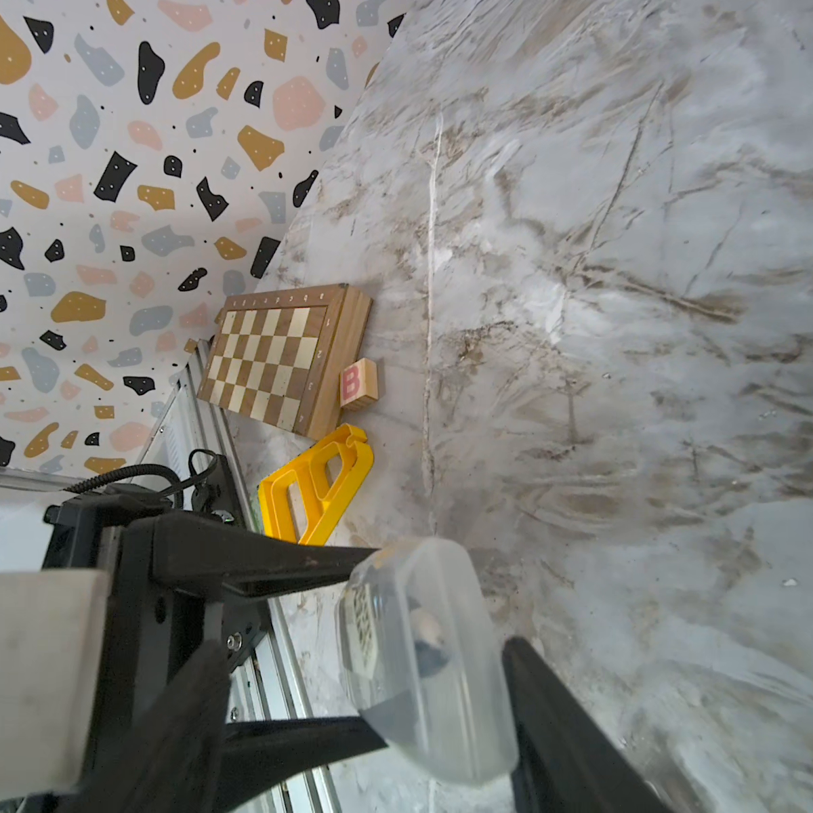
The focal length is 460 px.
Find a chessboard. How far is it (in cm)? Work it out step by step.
Position in the image: (285, 345)
Edges: (262, 420), (302, 288)
Span in pixels = √((302 − 262)² + (420 − 288)²) = 138 px
Physical span ≈ 11.8 cm
Depth = focal length × physical span / span in pixels = 460 × 11.8 / 138 = 39.3 cm
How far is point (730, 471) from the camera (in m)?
0.185
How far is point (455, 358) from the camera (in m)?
0.305
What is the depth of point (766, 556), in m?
0.171
